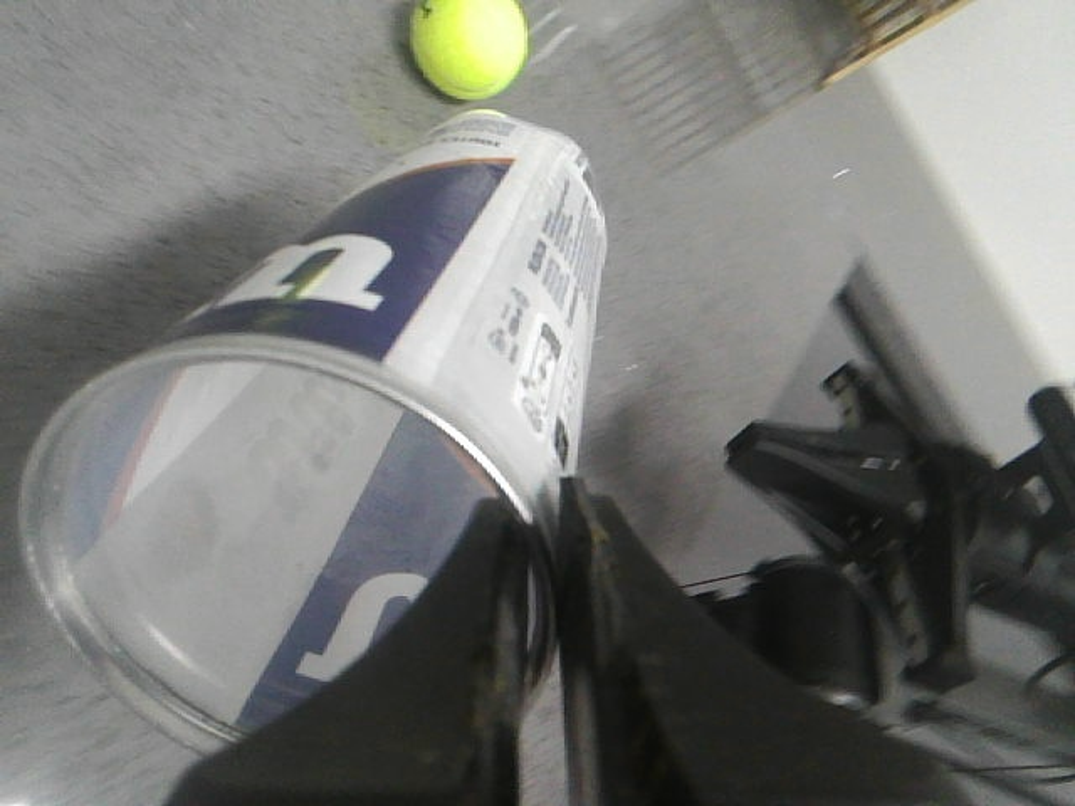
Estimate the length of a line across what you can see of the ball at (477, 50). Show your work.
Actual span ≈ 6.6 cm
Edges: (412, 50), (526, 50)
Span in pixels = 526 - 412 = 114 px
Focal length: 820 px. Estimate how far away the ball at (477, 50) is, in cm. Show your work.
Depth = focal length × actual span / span in pixels = 820 × 6.6 / 114 = 47.5 cm
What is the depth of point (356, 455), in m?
0.182
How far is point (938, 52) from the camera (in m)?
1.101
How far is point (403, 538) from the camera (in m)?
0.174
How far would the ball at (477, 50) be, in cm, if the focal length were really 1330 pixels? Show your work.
Depth = focal length × actual span / span in pixels = 1330 × 6.6 / 114 = 77.0 cm
